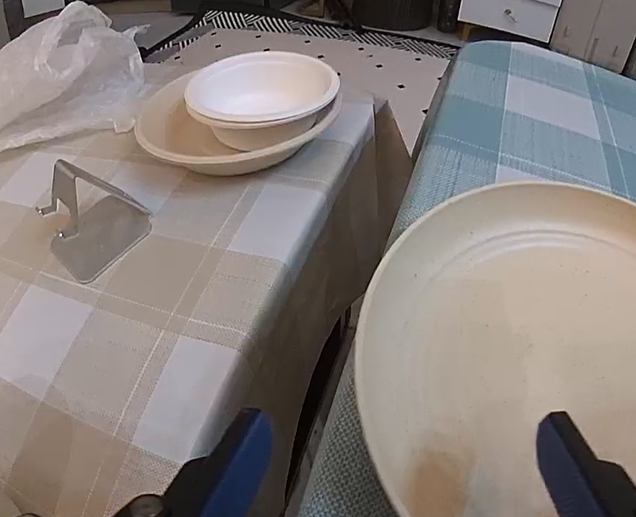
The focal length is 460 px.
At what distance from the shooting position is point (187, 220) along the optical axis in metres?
0.431

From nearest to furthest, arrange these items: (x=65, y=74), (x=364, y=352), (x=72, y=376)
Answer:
(x=364, y=352) < (x=72, y=376) < (x=65, y=74)

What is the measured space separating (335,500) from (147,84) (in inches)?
24.92

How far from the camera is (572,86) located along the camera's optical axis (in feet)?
1.412

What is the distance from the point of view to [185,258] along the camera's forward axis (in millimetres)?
401

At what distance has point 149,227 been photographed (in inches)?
16.82

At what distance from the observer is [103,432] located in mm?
295

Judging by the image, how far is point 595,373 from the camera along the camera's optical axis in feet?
0.601

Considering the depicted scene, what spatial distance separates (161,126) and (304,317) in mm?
262

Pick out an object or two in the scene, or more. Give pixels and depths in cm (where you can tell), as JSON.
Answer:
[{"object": "cream plate", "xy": [208, 143], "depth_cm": 46.2}, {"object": "crumpled plastic bag", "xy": [31, 83]}, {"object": "beige table", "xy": [68, 305], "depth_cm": 36.7}, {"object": "metal phone stand", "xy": [97, 224], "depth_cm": 42.7}, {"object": "white bowl", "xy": [260, 95], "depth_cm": 47.8}]

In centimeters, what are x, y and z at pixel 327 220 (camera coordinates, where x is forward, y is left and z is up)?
(47.0, -0.9, 3.9)

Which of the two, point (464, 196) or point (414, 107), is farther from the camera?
point (414, 107)

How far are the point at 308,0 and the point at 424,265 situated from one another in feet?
8.303

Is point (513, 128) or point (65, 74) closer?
point (513, 128)

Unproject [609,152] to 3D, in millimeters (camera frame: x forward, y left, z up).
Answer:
(337, -254, 102)

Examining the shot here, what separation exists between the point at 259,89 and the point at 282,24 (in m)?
1.873

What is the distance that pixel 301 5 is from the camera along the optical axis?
2.251 meters

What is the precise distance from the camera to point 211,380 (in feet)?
1.068
